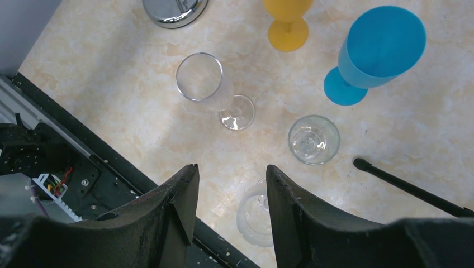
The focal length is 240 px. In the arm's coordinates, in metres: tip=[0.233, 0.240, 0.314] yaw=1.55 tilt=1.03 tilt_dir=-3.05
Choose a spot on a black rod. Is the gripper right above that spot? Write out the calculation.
Black rod: pixel (458, 211)
Going straight down, the gripper lands at: (264, 171)
Gap right in the picture ≈ 0.225 m
Gap up in the picture ≈ -0.045 m
Picture right, in the arm's axes = (cos(yaw), sin(yaw)) = (cos(1.55), sin(1.55)) = (0.021, 1.000)
Picture up, in the arm's axes = (-sin(yaw), cos(yaw)) = (-1.000, 0.021)
Move = gap right × picture right + gap up × picture up = 0.225 × (0.021, 1.000) + (-0.045) × (-1.000, 0.021) = (0.050, 0.224) m
Goal = tip + move = (0.233, 0.240) + (0.050, 0.224) = (0.283, 0.464) m
Length of the move = √(0.050² + 0.224²) = 0.230 m
Lined up (within 0.02 m)? 0.230 ≥ 0.02, so no
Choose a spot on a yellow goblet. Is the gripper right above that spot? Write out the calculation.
Yellow goblet: pixel (288, 32)
Going straight down, the gripper lands at: (264, 171)
Gap right in the picture ≈ 0.051 m
Gap up in the picture ≈ 0.259 m
Picture right, in the arm's axes = (cos(yaw), sin(yaw)) = (cos(1.55), sin(1.55)) = (0.021, 1.000)
Picture up, in the arm's axes = (-sin(yaw), cos(yaw)) = (-1.000, 0.021)
Move = gap right × picture right + gap up × picture up = 0.051 × (0.021, 1.000) + 0.259 × (-1.000, 0.021) = (-0.258, 0.056) m
Goal = tip + move = (0.233, 0.240) + (-0.258, 0.056) = (-0.025, 0.296) m
Length of the move = √((-0.258)² + 0.056²) = 0.264 m
Lined up (within 0.02 m)? 0.264 ≥ 0.02, so no
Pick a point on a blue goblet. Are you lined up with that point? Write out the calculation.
Blue goblet: pixel (384, 44)
Going straight down, the gripper lands at: (264, 171)
Gap right in the picture ≈ 0.167 m
Gap up in the picture ≈ 0.163 m
Picture right, in the arm's axes = (cos(yaw), sin(yaw)) = (cos(1.55), sin(1.55)) = (0.021, 1.000)
Picture up, in the arm's axes = (-sin(yaw), cos(yaw)) = (-1.000, 0.021)
Move = gap right × picture right + gap up × picture up = 0.167 × (0.021, 1.000) + 0.163 × (-1.000, 0.021) = (-0.159, 0.170) m
Goal = tip + move = (0.233, 0.240) + (-0.159, 0.170) = (0.074, 0.410) m
Length of the move = √((-0.159)² + 0.170²) = 0.233 m
Lined up (within 0.02 m)? 0.233 ≥ 0.02, so no
